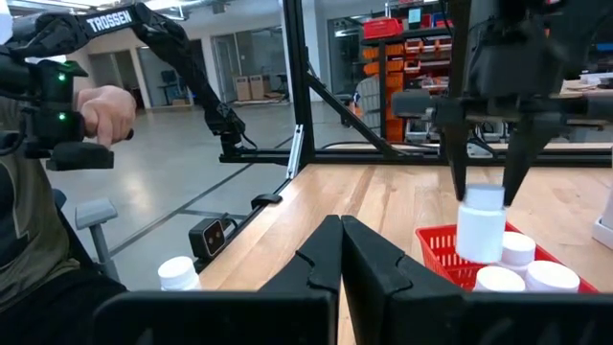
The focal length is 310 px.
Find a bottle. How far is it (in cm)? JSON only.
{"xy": [482, 212], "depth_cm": 28.3}
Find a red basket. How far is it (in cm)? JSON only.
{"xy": [437, 235], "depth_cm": 37.9}
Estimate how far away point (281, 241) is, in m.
0.49
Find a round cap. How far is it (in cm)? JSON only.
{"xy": [550, 277], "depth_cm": 26.3}
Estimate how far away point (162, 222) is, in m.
2.46
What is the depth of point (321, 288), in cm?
5.8
